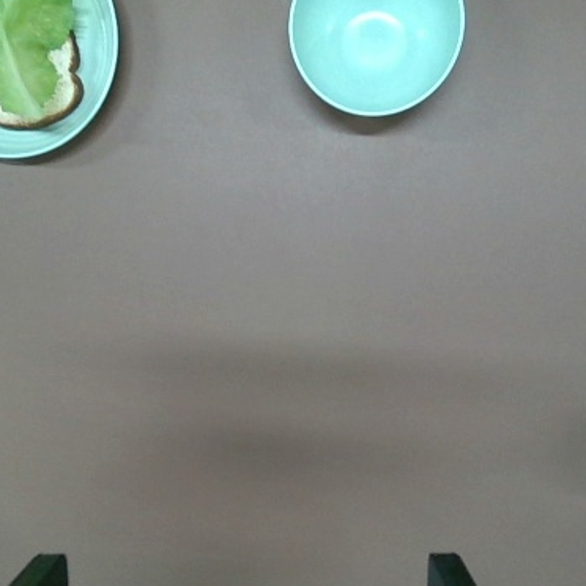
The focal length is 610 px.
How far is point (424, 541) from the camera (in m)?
0.601
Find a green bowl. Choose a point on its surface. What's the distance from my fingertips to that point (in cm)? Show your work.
Where the fingertips would meet: at (250, 566), depth ≈ 16.4 cm
Green bowl: at (375, 29), depth ≈ 51.2 cm
Forward = object depth - fingertip depth = 51.2 - 16.4 = 34.8 cm
Right of the fingertips ≈ 8.4 cm
Down from the fingertips ≈ -32.1 cm
Straight-line distance = √(forward² + right² + down²) = √(34.8² + 8.4² + (-32.1)²) = 48.1 cm
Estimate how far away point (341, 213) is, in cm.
55.0
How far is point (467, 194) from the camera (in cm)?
54.0
